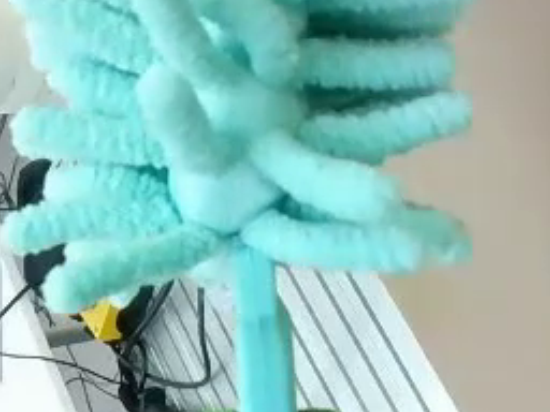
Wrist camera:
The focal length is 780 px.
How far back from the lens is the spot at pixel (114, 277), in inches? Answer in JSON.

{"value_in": 4.6}

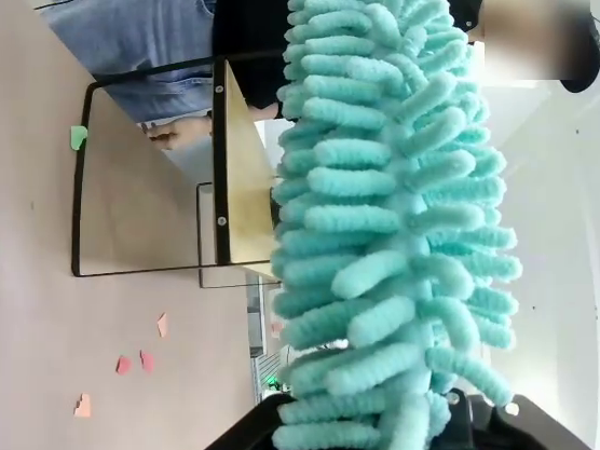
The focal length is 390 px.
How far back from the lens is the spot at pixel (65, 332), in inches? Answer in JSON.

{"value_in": 16.2}

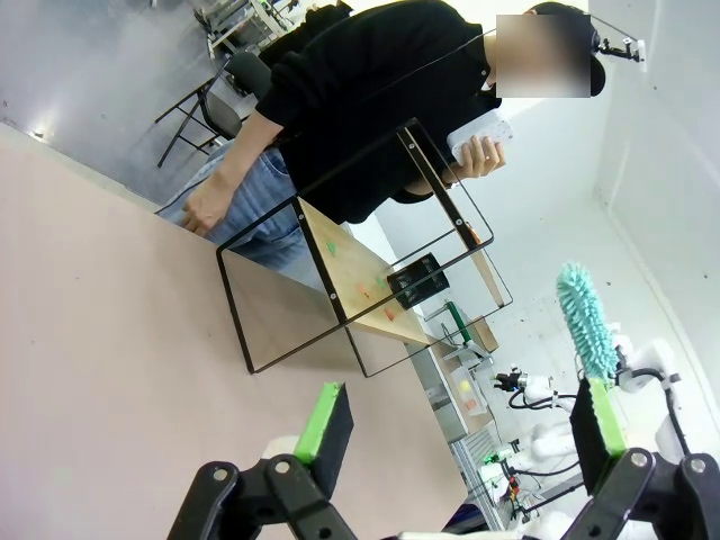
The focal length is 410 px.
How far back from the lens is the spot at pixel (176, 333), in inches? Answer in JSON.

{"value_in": 21.5}

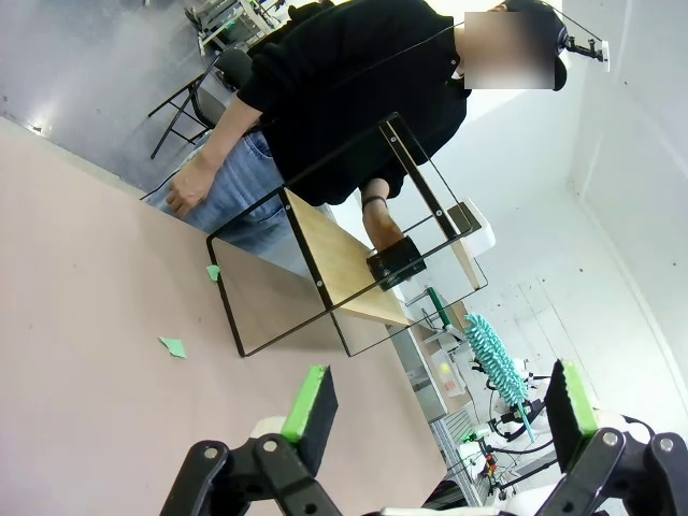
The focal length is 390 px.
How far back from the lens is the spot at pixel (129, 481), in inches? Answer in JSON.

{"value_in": 12.1}

